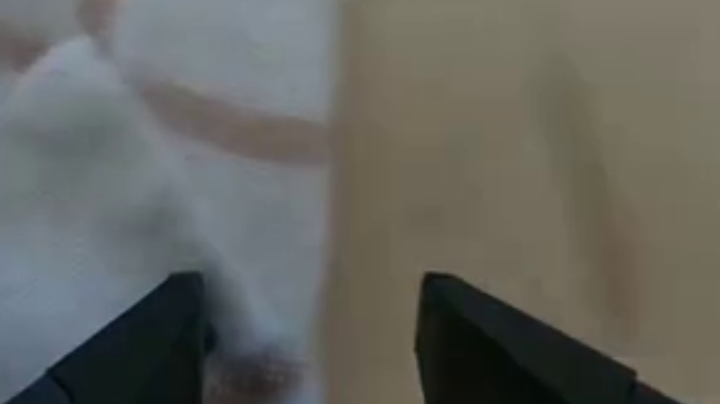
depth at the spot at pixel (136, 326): 3 inches
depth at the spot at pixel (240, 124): 5 inches
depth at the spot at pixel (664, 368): 5 inches
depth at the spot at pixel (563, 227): 5 inches
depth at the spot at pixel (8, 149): 4 inches
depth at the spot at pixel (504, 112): 5 inches
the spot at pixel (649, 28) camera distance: 5 inches
